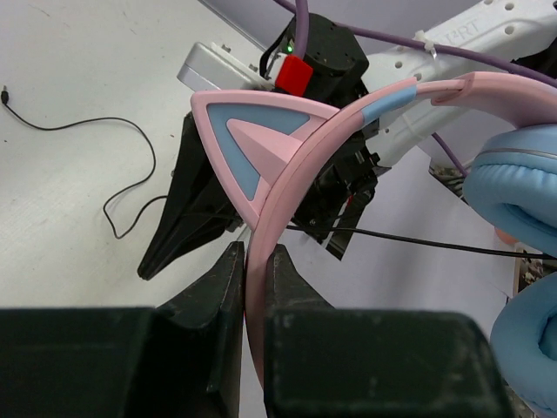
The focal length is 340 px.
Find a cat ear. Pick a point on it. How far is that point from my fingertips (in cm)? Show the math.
Where the fingertips would meet: pixel (259, 250), depth ≈ 14.9 cm
Cat ear: pixel (252, 131), depth ≈ 12.0 cm
Ahead = object depth − fingertip depth = 12.0 − 14.9 = -2.9 cm
Right of the fingertips ≈ -0.1 cm
Down from the fingertips ≈ -4.5 cm
Distance = √(ahead² + right² + down²) = √((-2.9)² + (-0.1)² + (-4.5)²) = 5.4 cm
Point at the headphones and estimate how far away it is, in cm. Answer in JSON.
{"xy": [267, 141], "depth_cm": 12.1}
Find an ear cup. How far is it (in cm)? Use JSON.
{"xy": [511, 180], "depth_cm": 13.9}
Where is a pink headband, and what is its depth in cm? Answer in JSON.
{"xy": [289, 161], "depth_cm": 12.1}
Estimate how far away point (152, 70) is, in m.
0.589
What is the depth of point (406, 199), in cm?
71.6
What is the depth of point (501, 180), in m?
0.143
